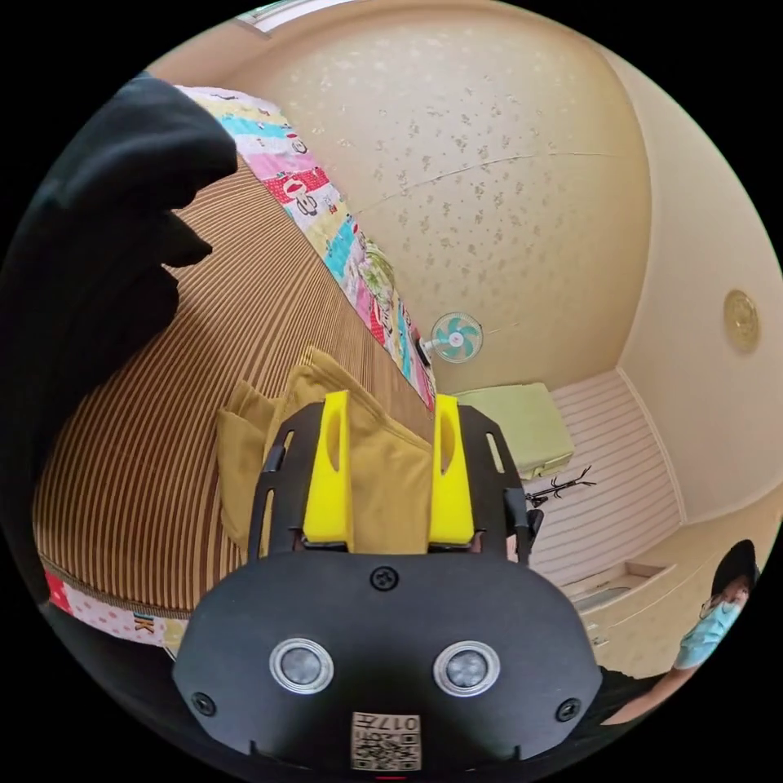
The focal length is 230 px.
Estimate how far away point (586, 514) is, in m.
1.924
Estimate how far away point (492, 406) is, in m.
2.589
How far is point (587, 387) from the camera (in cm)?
257.6
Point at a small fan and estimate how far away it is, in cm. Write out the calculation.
Location: (457, 338)
Opposite edges: (430, 339), (482, 336)
Span in the image = sqrt((482 - 430)^2 + (339 - 336)^2) = 52 px
Actual span: about 41.0 cm
Depth = focal length * actual span / span in the image = 230 * 41.0 / 52 = 181.3 cm
